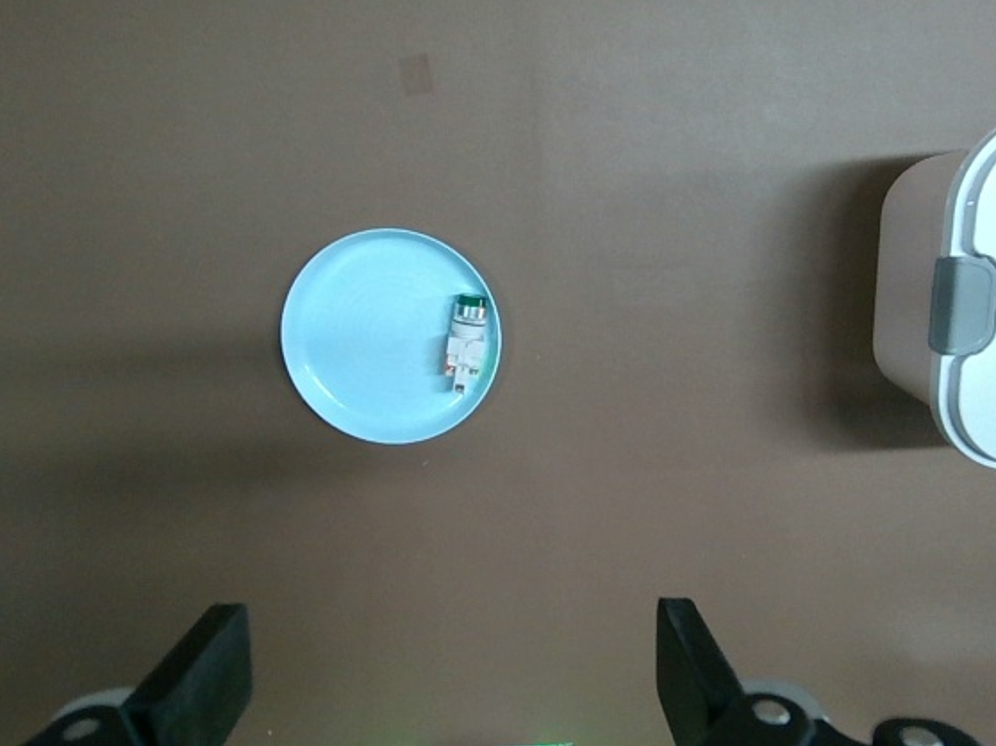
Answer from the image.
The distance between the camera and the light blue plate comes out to 594 mm.
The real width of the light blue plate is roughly 185 mm.
